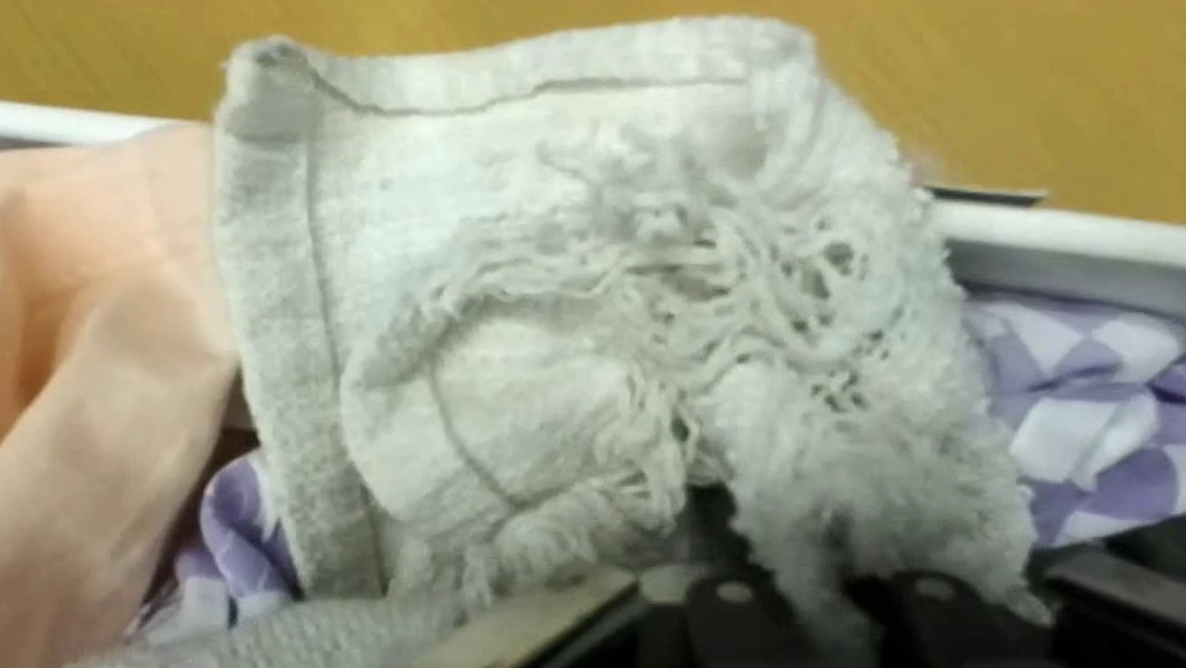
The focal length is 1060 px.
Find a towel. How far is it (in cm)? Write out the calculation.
Position in the image: (542, 205)
Edges: (243, 365), (967, 330)
Size in pixels = √((967 - 243)² + (365 - 330)²) = 725 px
Real size ≈ 10.6 cm
Distance from the camera = focal length · real size / size in pixels = 1060 · 10.6 / 725 = 15.5 cm
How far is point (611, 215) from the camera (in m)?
0.154
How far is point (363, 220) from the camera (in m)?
0.158
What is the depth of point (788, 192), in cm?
15.5
